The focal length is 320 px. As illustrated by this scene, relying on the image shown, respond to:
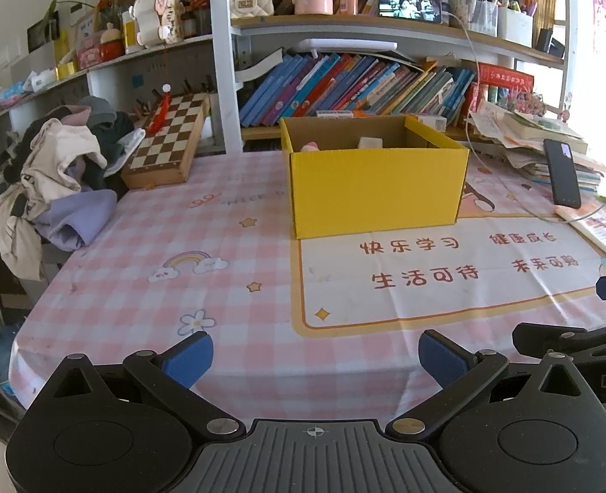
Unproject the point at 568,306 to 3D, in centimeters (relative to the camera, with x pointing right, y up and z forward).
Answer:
(32.0, -7.0, 27.8)

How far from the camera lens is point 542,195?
0.521m

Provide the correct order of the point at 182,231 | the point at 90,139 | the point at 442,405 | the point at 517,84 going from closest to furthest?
the point at 442,405 < the point at 182,231 < the point at 90,139 < the point at 517,84

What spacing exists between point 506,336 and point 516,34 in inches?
30.59

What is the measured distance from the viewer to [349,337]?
28.0 centimetres

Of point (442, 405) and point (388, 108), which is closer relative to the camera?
point (442, 405)

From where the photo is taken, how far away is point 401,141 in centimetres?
55.9

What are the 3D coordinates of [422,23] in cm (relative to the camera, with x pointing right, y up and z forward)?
(27.2, 52.7, 57.2)

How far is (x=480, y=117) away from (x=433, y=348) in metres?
0.799

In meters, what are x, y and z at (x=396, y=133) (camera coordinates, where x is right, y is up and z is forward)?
(0.173, 0.213, 0.552)

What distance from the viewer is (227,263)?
0.383 metres

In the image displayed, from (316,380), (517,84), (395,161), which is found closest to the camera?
(316,380)

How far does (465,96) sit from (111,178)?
90.8 centimetres

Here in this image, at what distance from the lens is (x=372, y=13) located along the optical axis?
603 mm

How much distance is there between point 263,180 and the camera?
588 millimetres

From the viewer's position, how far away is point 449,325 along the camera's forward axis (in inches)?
11.10

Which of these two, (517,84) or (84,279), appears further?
(517,84)

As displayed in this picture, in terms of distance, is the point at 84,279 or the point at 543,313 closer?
the point at 543,313

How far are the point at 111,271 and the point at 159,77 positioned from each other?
80.3 centimetres

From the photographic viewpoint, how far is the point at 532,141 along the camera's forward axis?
1.791ft

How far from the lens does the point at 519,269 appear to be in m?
0.340

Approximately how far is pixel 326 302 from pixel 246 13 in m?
0.650

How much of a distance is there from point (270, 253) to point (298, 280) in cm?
6.5
